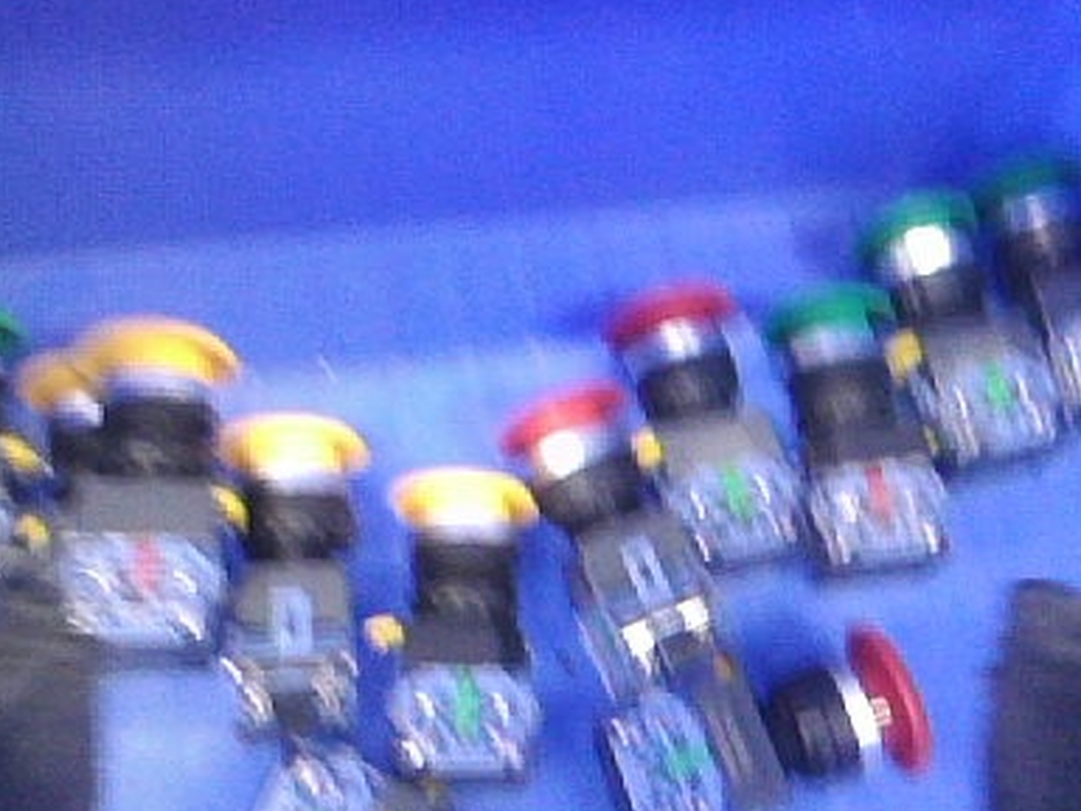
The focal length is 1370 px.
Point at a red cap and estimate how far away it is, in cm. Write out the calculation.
Pixel: (877, 663)
Edges: (862, 624), (923, 768)
Apparent size = √((923 − 862)² + (768 − 624)²) = 156 px
Actual size ≈ 3.7 cm
Distance from the camera = focal length × actual size / apparent size = 1370 × 3.7 / 156 = 32.5 cm
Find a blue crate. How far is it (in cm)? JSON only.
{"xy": [366, 65], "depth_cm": 34.7}
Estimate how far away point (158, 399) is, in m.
0.336
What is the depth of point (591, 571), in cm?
34.6
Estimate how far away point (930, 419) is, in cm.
38.0
